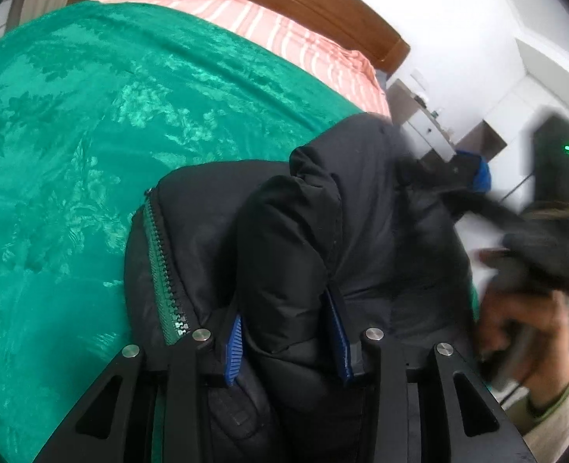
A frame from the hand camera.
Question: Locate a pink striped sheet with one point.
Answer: column 285, row 27

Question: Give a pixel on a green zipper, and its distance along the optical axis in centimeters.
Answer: column 160, row 277, 10.8 cm

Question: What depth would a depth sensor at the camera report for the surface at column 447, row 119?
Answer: Roughly 192.7 cm from the viewpoint.

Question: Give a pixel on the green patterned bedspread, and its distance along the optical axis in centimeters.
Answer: column 90, row 145, 19.0 cm

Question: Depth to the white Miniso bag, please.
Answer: I don't see any white Miniso bag in this image.

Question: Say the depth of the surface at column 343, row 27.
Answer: 118.0 cm, roughly.

